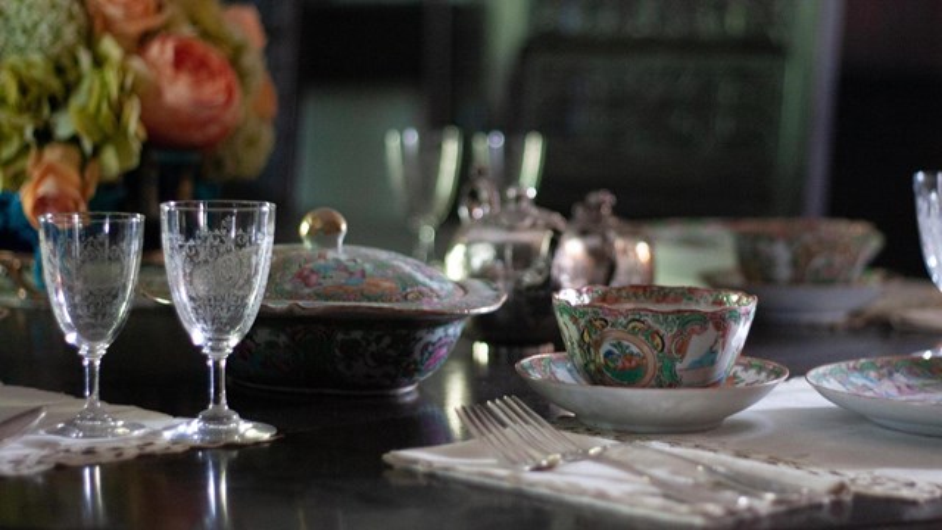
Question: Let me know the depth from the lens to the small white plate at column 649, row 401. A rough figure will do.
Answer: It's roughly 5 ft from the lens.

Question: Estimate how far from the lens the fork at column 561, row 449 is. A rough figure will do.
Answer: Approximately 4 ft.

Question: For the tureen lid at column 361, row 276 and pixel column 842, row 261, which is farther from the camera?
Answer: Pixel column 842, row 261, by depth.

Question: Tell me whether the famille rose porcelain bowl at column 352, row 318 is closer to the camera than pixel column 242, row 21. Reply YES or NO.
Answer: YES.

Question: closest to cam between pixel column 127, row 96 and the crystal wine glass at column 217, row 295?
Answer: That would be the crystal wine glass at column 217, row 295.

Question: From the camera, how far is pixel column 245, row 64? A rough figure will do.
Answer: It's roughly 7 ft from the lens.

